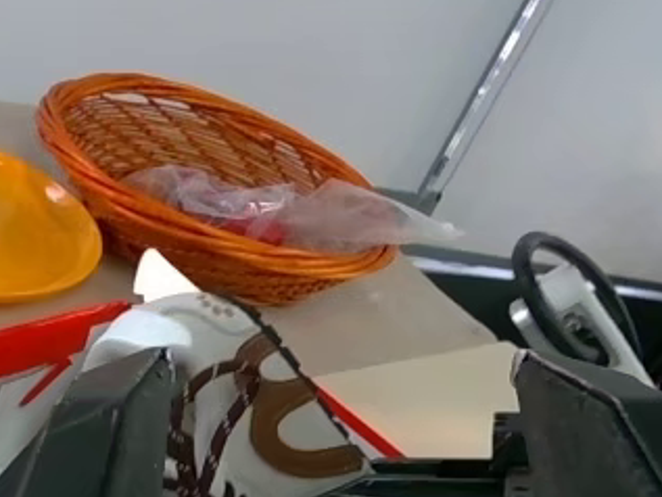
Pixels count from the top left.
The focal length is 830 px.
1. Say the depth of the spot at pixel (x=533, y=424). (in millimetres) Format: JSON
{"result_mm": 101}
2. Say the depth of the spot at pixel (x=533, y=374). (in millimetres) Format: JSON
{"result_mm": 102}
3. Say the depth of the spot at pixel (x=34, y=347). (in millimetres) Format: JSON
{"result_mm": 314}
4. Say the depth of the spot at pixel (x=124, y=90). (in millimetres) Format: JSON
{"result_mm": 650}
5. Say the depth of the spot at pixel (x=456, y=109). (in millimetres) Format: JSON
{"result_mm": 1049}
